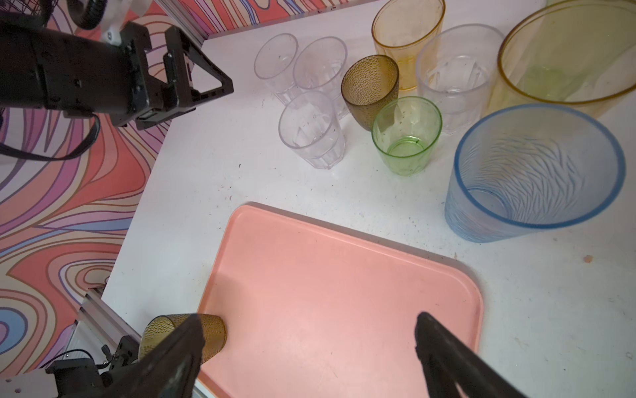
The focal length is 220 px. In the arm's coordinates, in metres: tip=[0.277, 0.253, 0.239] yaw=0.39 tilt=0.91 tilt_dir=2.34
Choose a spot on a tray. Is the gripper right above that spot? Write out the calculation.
Tray: at (344, 268)
Going straight down, the gripper lands at: (376, 300)
Offset right in the picture ≈ -0.040 m
Offset up in the picture ≈ 0.037 m
Picture right, in the arm's axes = (cos(yaw), sin(yaw)) = (cos(0.39), sin(0.39)) = (0.925, 0.380)
Picture up, in the arm's axes = (-sin(yaw), cos(yaw)) = (-0.380, 0.925)
Move = offset right · picture right + offset up · picture up = -0.040 · (0.925, 0.380) + 0.037 · (-0.380, 0.925) = (-0.051, 0.019) m
Target = tip + move = (0.277, 0.253) + (-0.051, 0.019) = (0.226, 0.272) m
Distance to move = √((-0.051)² + 0.019²) = 0.054 m
Lined up (within 0.02 m)? 0.054 ≥ 0.02, so no
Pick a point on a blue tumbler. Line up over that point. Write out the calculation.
Blue tumbler: at (536, 171)
Going straight down, the gripper lands at: (376, 300)
Offset right in the picture ≈ 0.156 m
Offset up in the picture ≈ 0.101 m
Picture right, in the arm's axes = (cos(yaw), sin(yaw)) = (cos(0.39), sin(0.39)) = (0.925, 0.380)
Picture up, in the arm's axes = (-sin(yaw), cos(yaw)) = (-0.380, 0.925)
Move = offset right · picture right + offset up · picture up = 0.156 · (0.925, 0.380) + 0.101 · (-0.380, 0.925) = (0.106, 0.153) m
Target = tip + move = (0.277, 0.253) + (0.106, 0.153) = (0.383, 0.406) m
Distance to move = √(0.106² + 0.153²) = 0.186 m
Lined up before the move (within 0.02 m)? 0.186 ≥ 0.02, so no
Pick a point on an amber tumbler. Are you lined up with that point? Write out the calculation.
Amber tumbler: at (213, 331)
Going straight down, the gripper lands at: (376, 300)
Offset right in the picture ≈ -0.238 m
Offset up in the picture ≈ -0.043 m
Picture right, in the arm's axes = (cos(yaw), sin(yaw)) = (cos(0.39), sin(0.39)) = (0.925, 0.380)
Picture up, in the arm's axes = (-sin(yaw), cos(yaw)) = (-0.380, 0.925)
Move = offset right · picture right + offset up · picture up = -0.238 · (0.925, 0.380) + (-0.043) · (-0.380, 0.925) = (-0.204, -0.130) m
Target = tip + move = (0.277, 0.253) + (-0.204, -0.130) = (0.073, 0.123) m
Distance to move = √((-0.204)² + (-0.130)²) = 0.242 m
Lined up (within 0.02 m)? 0.242 ≥ 0.02, so no
